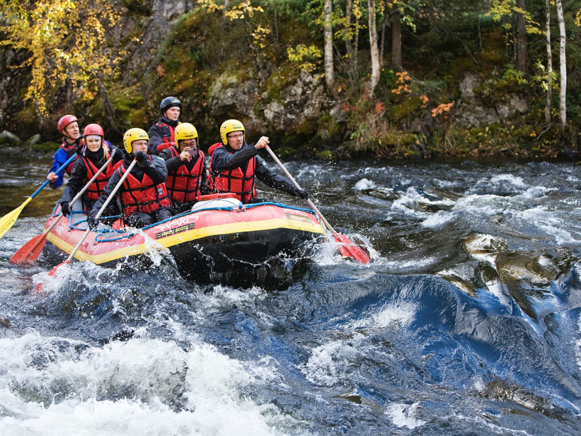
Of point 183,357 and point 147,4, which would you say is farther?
point 147,4

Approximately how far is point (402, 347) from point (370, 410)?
0.94 metres

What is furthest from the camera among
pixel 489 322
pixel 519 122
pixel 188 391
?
pixel 519 122

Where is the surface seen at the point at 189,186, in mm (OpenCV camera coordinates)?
(-1278, -396, 7347)

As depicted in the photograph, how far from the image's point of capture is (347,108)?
15.2 metres

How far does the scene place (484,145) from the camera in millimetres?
14972

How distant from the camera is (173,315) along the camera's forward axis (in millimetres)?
5550

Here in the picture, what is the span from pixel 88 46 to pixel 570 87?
573 inches

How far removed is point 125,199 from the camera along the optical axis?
6.97m

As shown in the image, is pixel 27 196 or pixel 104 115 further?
pixel 104 115

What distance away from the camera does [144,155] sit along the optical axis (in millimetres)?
6444

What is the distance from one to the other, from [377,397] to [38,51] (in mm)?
17714

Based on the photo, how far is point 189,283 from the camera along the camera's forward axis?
6.19 meters

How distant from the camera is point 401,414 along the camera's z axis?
3.98 meters

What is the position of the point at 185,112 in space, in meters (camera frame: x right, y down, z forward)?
(-3.05, -3.09, 16.98)

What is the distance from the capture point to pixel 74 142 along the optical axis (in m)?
8.35

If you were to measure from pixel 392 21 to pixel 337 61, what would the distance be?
5.90 feet

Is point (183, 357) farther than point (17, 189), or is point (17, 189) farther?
point (17, 189)

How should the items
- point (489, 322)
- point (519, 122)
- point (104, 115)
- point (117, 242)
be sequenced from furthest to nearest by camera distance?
point (104, 115)
point (519, 122)
point (117, 242)
point (489, 322)

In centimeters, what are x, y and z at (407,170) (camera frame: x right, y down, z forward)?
(260, -105, 1296)

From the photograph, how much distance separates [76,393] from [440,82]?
1358 cm

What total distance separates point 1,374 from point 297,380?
2.20m

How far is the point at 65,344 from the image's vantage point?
194 inches
